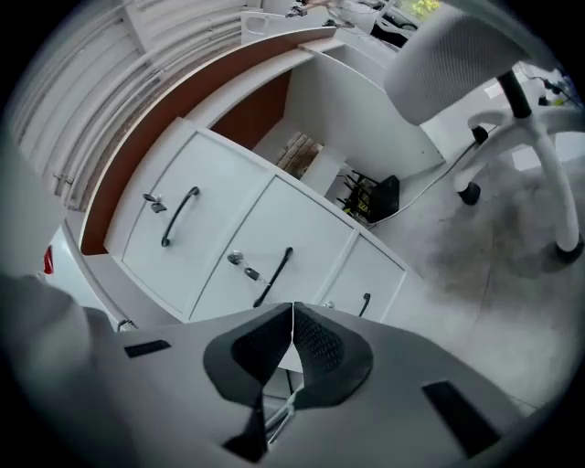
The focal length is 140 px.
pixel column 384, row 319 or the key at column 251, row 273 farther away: Pixel column 384, row 319
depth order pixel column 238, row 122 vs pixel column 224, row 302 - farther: Pixel column 238, row 122
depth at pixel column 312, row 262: 222 millimeters
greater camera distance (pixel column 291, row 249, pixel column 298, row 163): Pixel column 298, row 163
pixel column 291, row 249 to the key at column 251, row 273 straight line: 71 millimeters
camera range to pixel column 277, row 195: 216 millimeters
